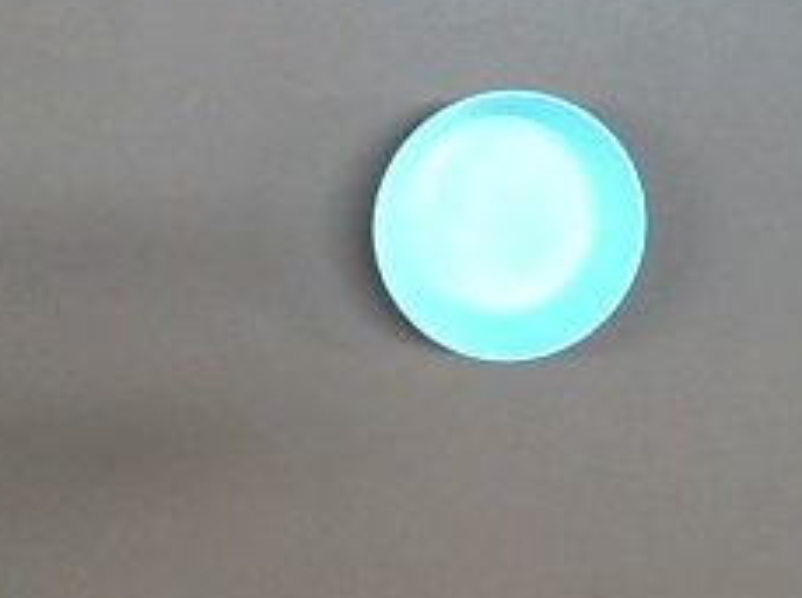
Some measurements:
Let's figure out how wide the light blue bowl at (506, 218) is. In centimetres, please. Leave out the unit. 12.4
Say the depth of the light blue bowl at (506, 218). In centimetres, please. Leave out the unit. 63.8
